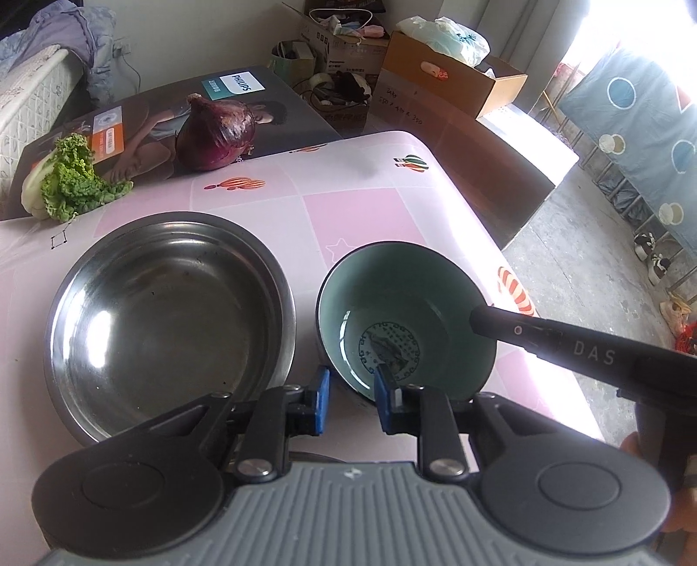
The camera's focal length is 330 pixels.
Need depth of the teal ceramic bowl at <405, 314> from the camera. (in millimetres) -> Roughly 194 mm from the viewpoint.
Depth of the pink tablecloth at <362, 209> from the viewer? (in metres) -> I'd say 0.30 m.
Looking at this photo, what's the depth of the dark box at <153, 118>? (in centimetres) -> It's roughly 40 cm from the lens.
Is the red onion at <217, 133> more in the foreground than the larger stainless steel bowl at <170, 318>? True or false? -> False.
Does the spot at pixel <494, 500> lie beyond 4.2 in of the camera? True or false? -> False.
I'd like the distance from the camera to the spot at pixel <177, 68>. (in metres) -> The depth is 1.07 m.
